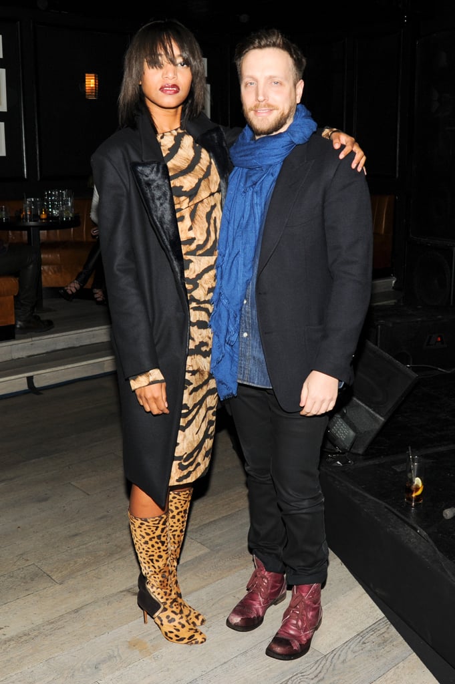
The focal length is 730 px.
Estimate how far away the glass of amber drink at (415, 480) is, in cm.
252.7
